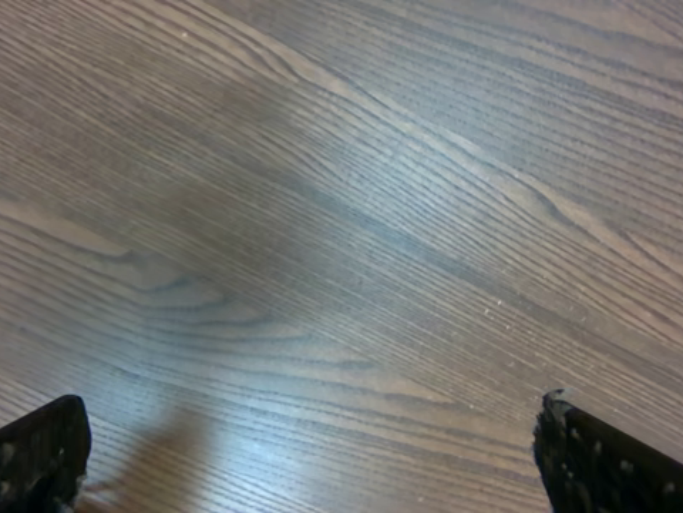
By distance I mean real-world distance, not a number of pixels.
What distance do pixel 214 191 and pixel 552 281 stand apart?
0.243m

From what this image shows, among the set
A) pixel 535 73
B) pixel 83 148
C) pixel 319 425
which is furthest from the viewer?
pixel 319 425

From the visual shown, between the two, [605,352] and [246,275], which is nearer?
[246,275]

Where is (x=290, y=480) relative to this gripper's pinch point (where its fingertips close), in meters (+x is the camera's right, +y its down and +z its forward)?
(-0.032, 0.133, 0.246)

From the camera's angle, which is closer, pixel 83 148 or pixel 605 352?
pixel 83 148

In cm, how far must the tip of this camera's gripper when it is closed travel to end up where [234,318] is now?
23.0

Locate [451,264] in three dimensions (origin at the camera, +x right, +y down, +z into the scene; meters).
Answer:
(0.076, 0.005, 0.324)

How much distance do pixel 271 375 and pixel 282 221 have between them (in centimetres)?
10.9

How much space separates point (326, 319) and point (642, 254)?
0.229 m

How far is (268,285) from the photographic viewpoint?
31.3 centimetres

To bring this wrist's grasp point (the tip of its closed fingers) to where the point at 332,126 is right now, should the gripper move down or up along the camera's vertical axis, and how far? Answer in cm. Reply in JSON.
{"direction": "up", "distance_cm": 11.8}

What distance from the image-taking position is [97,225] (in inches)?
11.56

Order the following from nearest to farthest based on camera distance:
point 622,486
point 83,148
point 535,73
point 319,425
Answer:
point 622,486 < point 83,148 < point 535,73 < point 319,425

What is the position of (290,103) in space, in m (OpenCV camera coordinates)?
(-0.033, -0.098, 0.294)

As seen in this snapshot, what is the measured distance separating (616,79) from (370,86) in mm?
165

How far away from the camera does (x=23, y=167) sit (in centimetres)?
28.2

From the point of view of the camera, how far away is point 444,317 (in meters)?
0.331

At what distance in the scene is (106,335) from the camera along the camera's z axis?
0.307m

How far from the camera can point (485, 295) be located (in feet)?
1.086

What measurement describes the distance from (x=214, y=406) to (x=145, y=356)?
2.34 inches

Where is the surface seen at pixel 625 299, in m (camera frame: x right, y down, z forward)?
(0.204, 0.031, 0.343)

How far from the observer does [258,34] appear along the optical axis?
0.933 feet

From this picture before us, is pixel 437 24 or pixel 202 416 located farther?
pixel 202 416

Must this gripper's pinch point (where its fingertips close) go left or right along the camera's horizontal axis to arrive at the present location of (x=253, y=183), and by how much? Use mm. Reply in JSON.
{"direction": "left", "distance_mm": 51}

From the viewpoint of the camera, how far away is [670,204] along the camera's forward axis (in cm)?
33.4

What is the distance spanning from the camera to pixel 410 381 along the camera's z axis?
33.7cm

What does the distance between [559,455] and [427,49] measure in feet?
0.883
